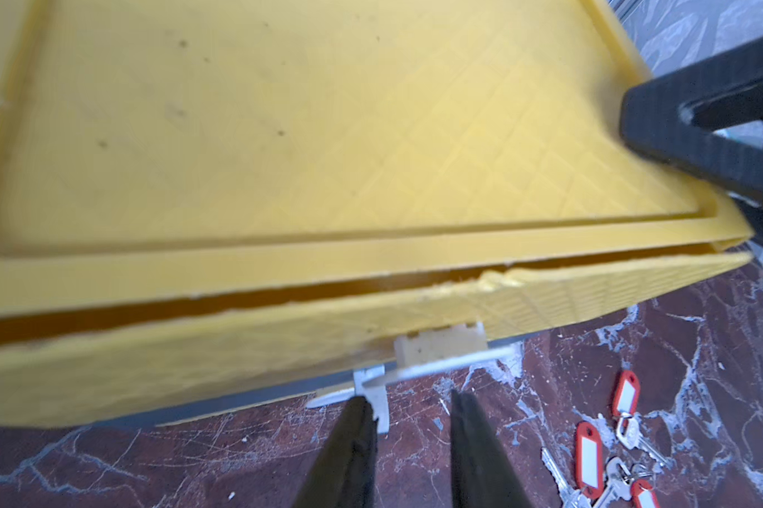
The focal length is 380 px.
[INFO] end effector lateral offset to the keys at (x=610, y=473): 15.8 centimeters right
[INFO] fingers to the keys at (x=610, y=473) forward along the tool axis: 11.2 centimeters
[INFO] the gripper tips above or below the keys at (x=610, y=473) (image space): above
